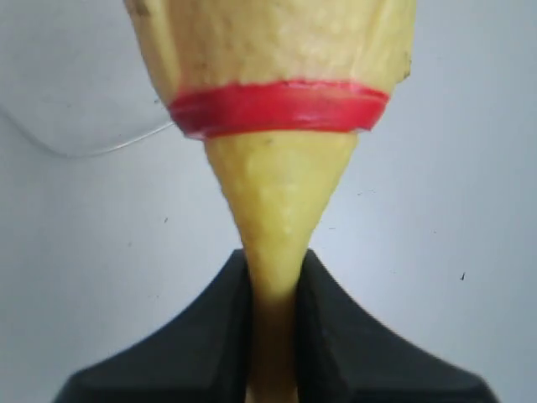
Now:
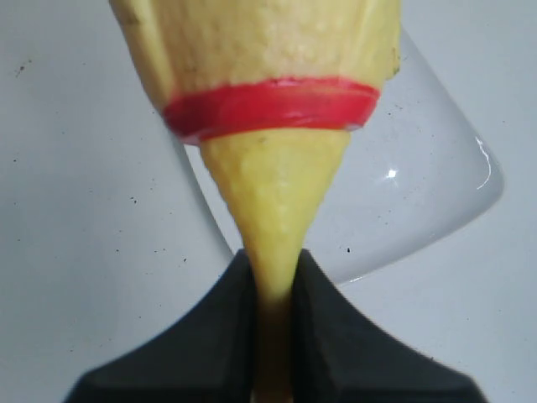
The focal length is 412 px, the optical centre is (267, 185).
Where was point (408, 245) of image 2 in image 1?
hidden
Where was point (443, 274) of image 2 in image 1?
hidden
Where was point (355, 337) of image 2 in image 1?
on the gripper
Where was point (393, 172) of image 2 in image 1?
hidden
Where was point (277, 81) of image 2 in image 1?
moved
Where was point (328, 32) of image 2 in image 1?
moved
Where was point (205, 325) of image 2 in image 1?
on the gripper
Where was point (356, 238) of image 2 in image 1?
hidden
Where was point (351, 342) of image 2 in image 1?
on the gripper
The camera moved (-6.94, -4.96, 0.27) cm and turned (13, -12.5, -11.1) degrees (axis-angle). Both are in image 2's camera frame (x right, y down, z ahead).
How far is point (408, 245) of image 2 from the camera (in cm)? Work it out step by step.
Same point in image 1: hidden, so can't triangulate
Depth ~ 33.7 cm
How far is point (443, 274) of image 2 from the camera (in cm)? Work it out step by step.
Same point in image 1: hidden, so can't triangulate
Depth ~ 33.2 cm
